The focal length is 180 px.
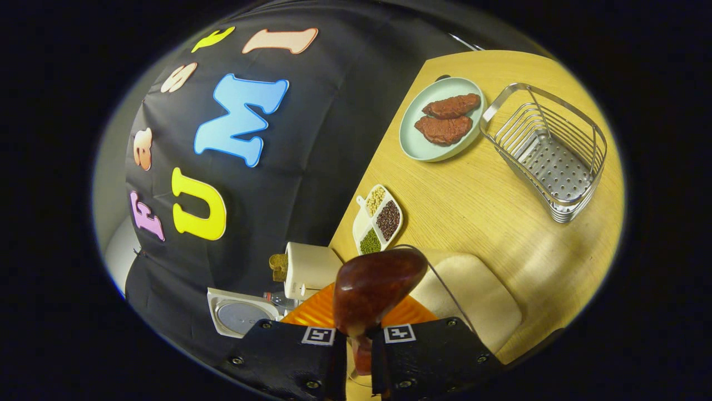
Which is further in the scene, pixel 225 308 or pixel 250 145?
pixel 250 145

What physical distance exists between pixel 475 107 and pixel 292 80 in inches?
21.60

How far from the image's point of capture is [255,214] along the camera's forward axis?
62.9cm

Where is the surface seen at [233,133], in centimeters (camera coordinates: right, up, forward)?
(-43.4, 28.1, 47.6)

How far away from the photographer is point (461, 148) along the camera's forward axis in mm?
213

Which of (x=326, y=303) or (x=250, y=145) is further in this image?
(x=250, y=145)

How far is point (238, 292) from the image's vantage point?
0.755m

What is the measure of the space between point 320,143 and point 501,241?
1.873 ft

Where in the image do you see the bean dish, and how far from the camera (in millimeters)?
(382, 220), 359 millimeters

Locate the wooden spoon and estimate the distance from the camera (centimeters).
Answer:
[375, 289], 5.8 centimeters

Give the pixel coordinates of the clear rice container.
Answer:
(473, 298)

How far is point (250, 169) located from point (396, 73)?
0.641m

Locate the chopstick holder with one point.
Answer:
(547, 156)

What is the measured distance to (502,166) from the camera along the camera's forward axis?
162mm

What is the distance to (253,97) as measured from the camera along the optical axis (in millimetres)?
431

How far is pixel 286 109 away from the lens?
48.2cm

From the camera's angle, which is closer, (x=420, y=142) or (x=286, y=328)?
(x=286, y=328)

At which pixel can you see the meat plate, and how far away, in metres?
(436,120), 0.263 metres

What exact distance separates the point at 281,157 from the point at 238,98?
1.031ft

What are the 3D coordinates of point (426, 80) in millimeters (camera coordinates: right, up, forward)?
(182, 367, 336)

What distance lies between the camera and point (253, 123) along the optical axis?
1.582ft

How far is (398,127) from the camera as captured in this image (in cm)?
42.2
